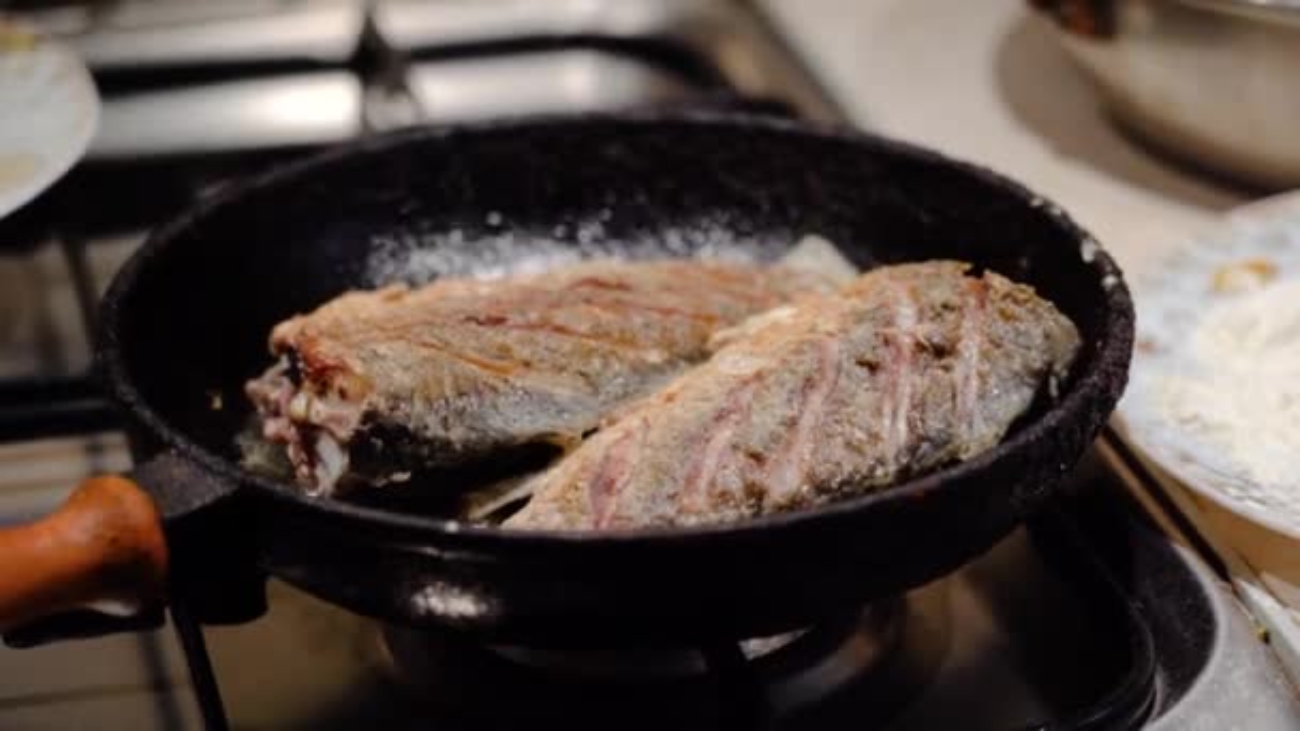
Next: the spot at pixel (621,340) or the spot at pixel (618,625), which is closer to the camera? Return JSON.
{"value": "spot at pixel (618,625)"}
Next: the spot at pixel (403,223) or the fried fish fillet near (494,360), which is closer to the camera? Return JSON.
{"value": "fried fish fillet near (494,360)"}
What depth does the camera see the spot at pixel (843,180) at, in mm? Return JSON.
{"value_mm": 777}
